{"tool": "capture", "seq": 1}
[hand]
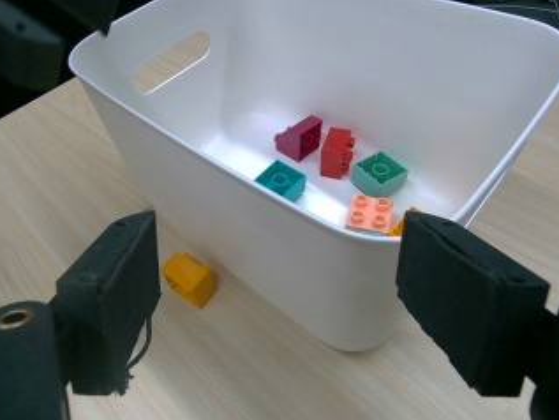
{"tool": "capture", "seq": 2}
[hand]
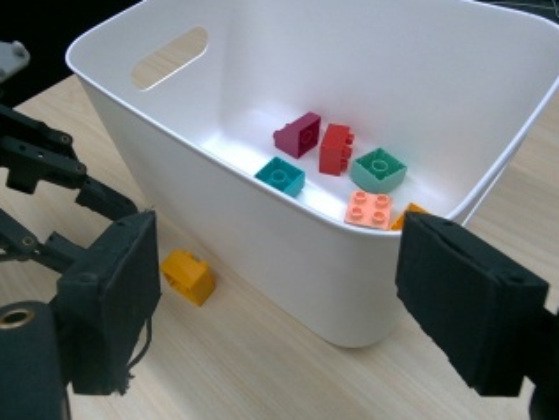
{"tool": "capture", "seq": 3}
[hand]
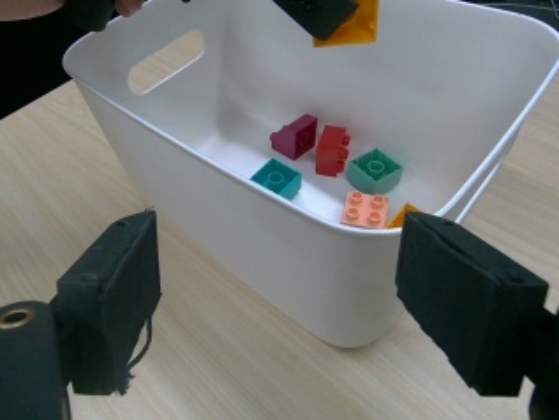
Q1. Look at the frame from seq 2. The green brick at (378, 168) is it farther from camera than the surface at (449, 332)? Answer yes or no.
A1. yes

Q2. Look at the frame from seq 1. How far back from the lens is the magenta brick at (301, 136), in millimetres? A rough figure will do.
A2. 340

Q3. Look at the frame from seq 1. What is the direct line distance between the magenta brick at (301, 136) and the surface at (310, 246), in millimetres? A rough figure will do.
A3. 194

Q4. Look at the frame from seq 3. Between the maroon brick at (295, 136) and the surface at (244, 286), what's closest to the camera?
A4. surface at (244, 286)

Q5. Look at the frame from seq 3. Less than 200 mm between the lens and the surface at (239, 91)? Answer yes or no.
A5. no

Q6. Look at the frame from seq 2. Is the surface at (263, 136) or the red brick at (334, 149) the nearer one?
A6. red brick at (334, 149)

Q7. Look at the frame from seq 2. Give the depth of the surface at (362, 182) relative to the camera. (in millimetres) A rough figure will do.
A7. 328

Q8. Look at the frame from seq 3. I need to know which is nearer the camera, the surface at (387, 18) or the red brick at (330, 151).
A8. surface at (387, 18)

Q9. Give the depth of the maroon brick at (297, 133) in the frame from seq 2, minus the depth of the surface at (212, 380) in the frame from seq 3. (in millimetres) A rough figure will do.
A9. 89

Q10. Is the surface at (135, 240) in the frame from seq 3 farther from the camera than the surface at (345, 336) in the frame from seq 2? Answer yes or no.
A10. no

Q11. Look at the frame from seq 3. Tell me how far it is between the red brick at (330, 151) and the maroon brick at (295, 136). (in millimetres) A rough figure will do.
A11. 35

